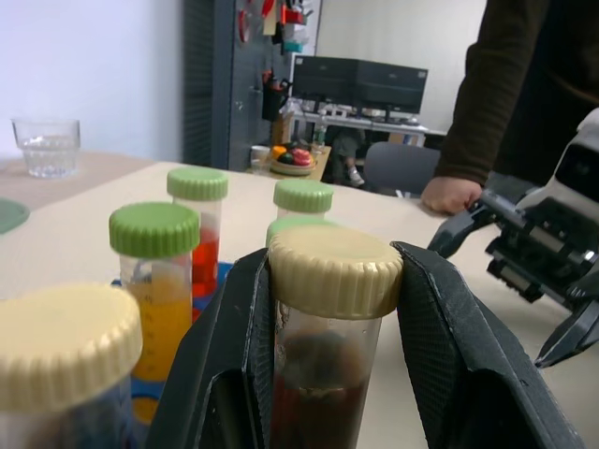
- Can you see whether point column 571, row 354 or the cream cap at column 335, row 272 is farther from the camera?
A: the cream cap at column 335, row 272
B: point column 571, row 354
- B
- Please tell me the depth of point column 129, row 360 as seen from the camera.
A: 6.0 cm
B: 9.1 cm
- B
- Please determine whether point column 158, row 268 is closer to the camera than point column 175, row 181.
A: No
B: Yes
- B
